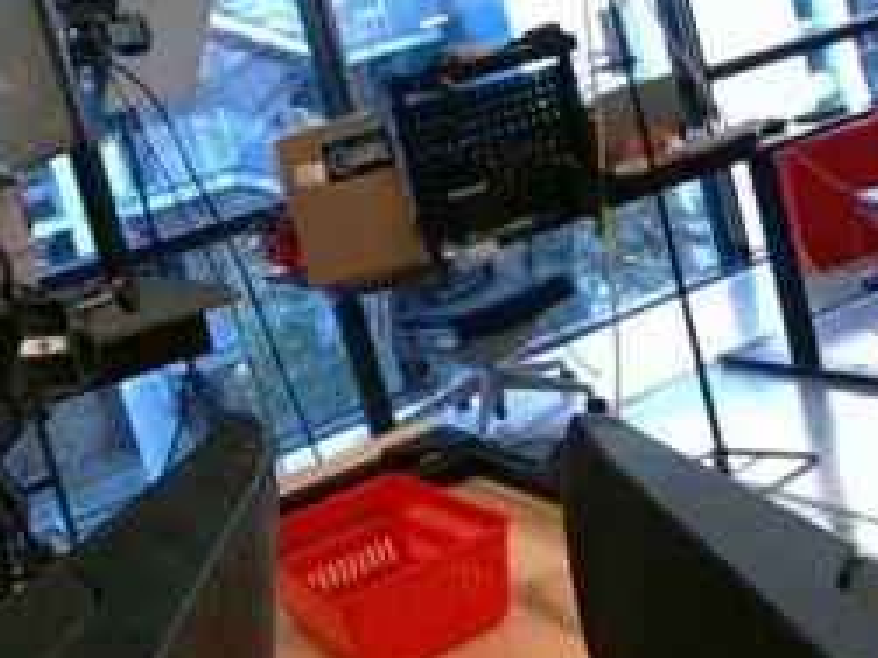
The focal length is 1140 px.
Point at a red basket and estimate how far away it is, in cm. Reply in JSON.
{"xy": [397, 614], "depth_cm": 59.8}
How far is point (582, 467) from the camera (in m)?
0.099
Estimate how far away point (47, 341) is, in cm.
66.3
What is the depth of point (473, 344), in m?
3.723
